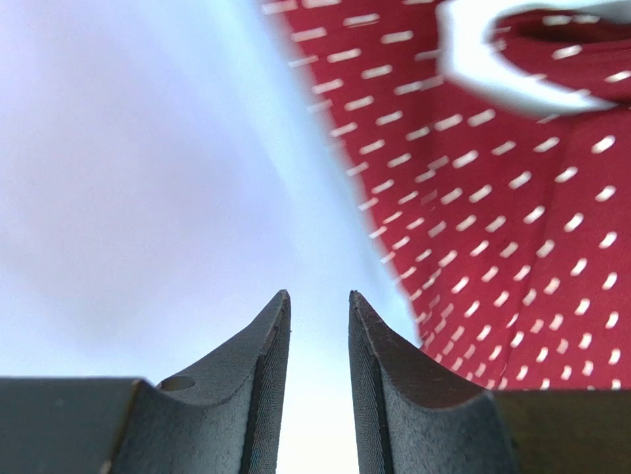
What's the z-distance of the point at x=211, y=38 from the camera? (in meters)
I'd estimate 0.181 m.
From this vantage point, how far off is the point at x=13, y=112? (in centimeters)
It's roughly 17.3 cm from the lens.
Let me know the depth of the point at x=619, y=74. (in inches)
Maybe 5.1 in.
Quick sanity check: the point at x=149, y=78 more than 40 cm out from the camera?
No.
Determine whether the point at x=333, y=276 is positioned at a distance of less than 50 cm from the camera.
Yes.
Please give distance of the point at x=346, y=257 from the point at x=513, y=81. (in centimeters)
About 11.6 cm, straight-line.
